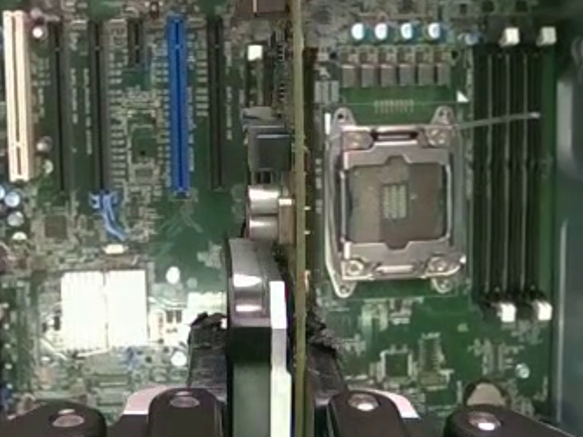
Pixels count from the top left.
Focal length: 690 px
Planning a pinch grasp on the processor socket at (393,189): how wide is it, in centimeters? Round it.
Looks like 8 cm.
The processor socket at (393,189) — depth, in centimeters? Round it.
37 cm, roughly.
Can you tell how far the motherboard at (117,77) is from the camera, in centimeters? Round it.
I'd estimate 36 cm.
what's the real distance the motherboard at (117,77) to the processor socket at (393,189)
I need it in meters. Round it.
I'd say 0.16 m.
